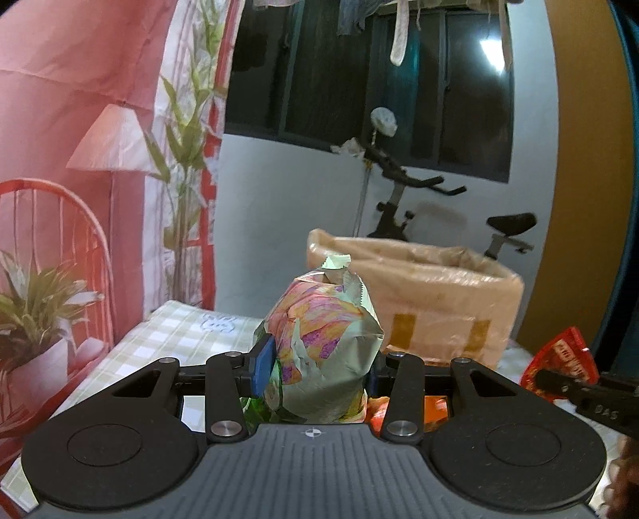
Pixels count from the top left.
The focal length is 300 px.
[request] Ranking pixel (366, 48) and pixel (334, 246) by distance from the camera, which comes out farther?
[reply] Pixel (366, 48).
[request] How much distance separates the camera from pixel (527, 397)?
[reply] 0.061m.
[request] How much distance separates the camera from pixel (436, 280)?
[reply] 0.319m.
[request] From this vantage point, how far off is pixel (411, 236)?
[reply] 1.692m.
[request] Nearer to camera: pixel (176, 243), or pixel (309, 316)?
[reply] Pixel (309, 316).
